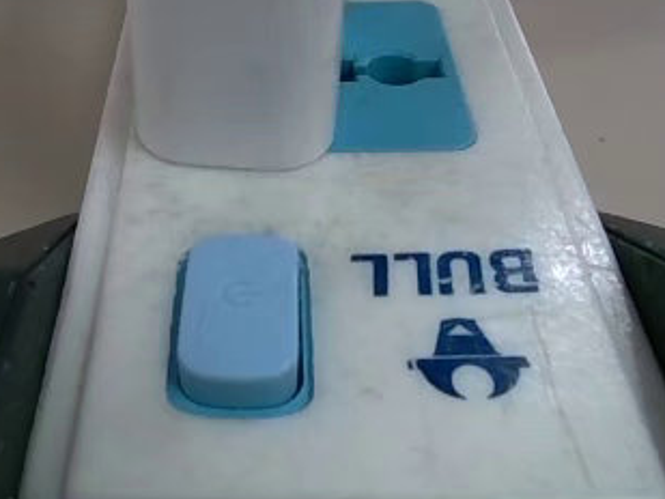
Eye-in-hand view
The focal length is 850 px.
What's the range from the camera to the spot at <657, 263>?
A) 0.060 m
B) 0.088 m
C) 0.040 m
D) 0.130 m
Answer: B) 0.088 m
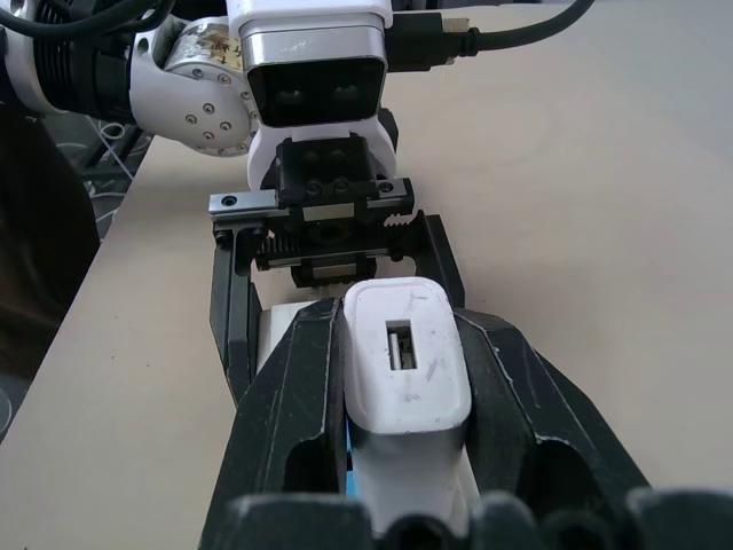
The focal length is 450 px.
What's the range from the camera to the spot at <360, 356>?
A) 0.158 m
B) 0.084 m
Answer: B) 0.084 m
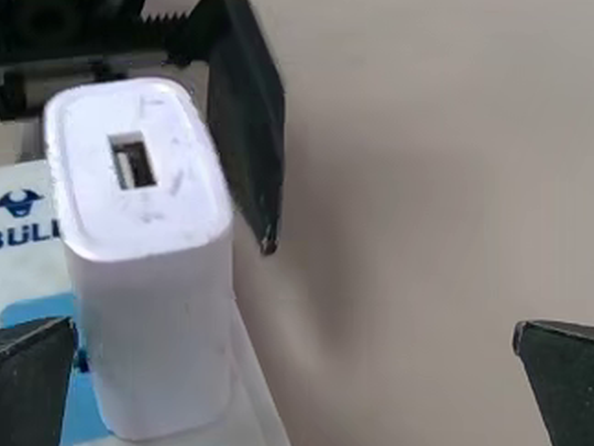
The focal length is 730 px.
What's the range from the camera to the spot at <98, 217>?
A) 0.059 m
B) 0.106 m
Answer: B) 0.106 m
